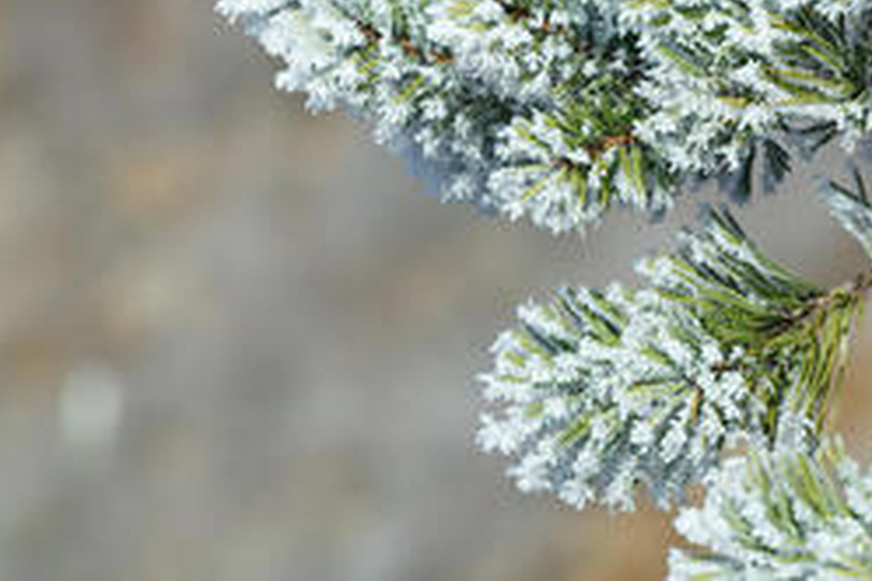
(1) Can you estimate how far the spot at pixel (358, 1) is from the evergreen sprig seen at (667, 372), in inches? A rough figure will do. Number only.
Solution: 5
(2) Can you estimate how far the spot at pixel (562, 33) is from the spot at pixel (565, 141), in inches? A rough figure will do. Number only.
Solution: 1
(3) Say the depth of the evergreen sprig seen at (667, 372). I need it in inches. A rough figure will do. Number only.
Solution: 23
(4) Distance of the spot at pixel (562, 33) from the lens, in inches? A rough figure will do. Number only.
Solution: 23
